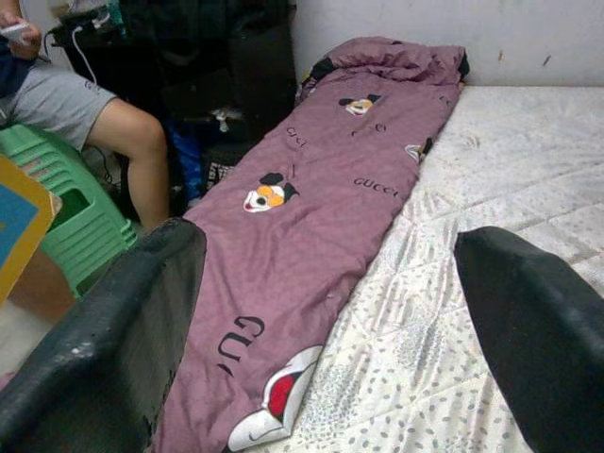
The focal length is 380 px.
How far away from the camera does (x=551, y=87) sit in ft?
3.502

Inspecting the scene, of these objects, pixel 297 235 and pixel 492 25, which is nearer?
pixel 297 235

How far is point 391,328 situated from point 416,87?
0.814 m

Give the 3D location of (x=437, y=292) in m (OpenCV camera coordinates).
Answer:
(0.194, 0.099, 0.549)

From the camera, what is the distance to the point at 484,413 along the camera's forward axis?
410mm

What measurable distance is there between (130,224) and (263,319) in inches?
33.83

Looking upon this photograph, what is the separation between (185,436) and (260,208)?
0.440 meters

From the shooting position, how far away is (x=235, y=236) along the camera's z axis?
2.262ft

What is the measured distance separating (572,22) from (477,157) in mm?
521

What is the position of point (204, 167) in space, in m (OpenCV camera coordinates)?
(-0.317, -0.181, 1.252)

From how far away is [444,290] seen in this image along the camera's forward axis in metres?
0.551

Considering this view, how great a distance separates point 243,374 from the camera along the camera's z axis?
46.1 cm

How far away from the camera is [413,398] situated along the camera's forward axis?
17.04 inches

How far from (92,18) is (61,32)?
0.361 ft

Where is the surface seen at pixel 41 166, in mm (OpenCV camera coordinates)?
(-681, -148, 1002)

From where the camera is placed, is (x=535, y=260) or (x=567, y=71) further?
(x=567, y=71)

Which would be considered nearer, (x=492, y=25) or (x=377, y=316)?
(x=377, y=316)

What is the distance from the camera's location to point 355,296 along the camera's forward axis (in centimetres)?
56.3

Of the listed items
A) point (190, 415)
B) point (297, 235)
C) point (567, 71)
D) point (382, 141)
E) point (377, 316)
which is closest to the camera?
point (190, 415)

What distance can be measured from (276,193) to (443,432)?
1.700 ft

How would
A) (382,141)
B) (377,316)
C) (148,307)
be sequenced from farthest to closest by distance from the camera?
(382,141)
(377,316)
(148,307)

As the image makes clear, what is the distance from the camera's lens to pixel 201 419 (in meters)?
0.417

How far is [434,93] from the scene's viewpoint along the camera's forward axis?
41.23 inches
